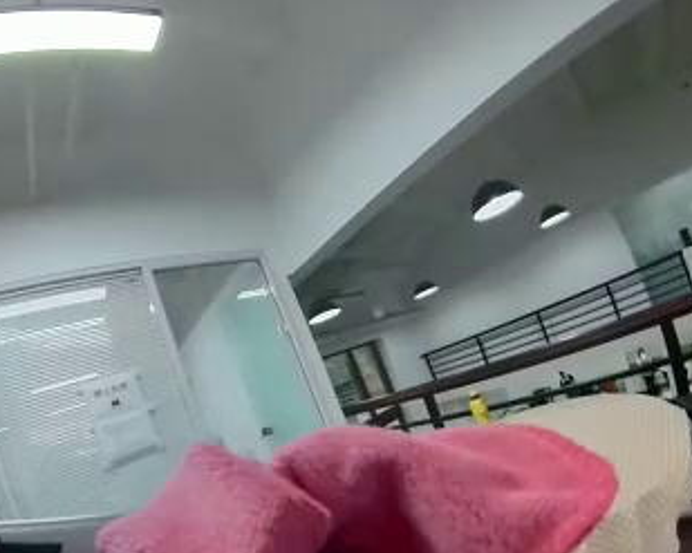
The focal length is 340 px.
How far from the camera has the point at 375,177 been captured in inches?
93.13

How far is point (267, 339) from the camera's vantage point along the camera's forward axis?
108.60 inches

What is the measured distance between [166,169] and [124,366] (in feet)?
5.90

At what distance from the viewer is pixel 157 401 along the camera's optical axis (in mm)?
1762

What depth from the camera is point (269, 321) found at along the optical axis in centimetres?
283.1

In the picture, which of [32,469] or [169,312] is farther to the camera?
[169,312]

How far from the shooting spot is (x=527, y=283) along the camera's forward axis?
765.8 cm

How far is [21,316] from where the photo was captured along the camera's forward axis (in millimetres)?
1467

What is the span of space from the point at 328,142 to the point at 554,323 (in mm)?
7084

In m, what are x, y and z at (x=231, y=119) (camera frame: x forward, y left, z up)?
(3.198, 1.040, 1.577)

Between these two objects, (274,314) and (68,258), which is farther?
(274,314)

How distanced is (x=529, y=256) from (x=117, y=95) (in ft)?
26.05

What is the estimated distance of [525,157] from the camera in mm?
6301

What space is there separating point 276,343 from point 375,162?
63.34 inches

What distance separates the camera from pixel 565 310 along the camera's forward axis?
723.2 cm

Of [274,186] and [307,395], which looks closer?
[307,395]

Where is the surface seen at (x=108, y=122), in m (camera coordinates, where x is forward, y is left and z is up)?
(2.417, 1.875, 1.425)
